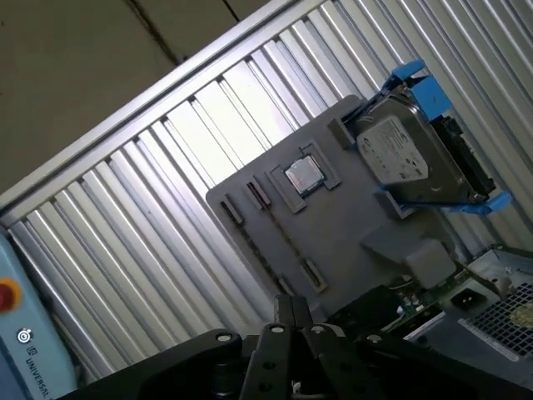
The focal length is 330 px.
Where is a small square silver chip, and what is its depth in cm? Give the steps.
Location: (304, 174)
Edges: (295, 161), (314, 187)
Size in pixels = √((314 - 295)² + (187 - 161)²) = 32 px
Physical size ≈ 3.4 cm
Distance = focal length × physical size / size in pixels = 330 × 3.4 / 32 = 35.1 cm
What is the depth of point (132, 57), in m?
1.062
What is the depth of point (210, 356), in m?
0.103
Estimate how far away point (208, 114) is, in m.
0.375
